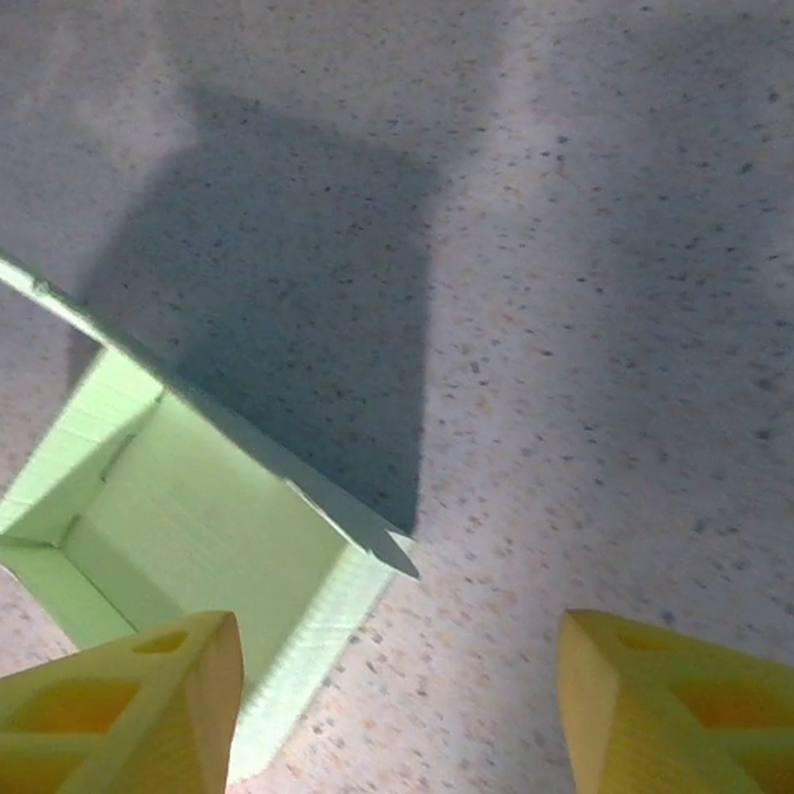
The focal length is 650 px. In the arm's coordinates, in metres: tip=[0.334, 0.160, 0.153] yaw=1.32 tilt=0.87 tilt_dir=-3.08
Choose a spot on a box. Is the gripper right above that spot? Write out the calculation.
Box: pixel (189, 530)
Going straight down, the gripper lands at: (538, 641)
Offset right in the picture ~ -0.146 m
Offset up in the picture ~ 0.047 m
Picture right, in the arm's axes = (cos(yaw), sin(yaw)) = (cos(1.32), sin(1.32)) = (0.248, 0.969)
Picture up, in the arm's axes = (-sin(yaw), cos(yaw)) = (-0.969, 0.248)
Move = offset right * picture right + offset up * picture up = -0.146 * (0.248, 0.969) + 0.047 * (-0.969, 0.248) = (-0.082, -0.130) m
New position = tip + move = (0.334, 0.160) + (-0.082, -0.130) = (0.252, 0.030) m
Distance to move = sqrt((-0.082)**2 + (-0.130)**2) = 0.154 m
Lined up (within 0.02 m)? 0.154 >= 0.02, so no
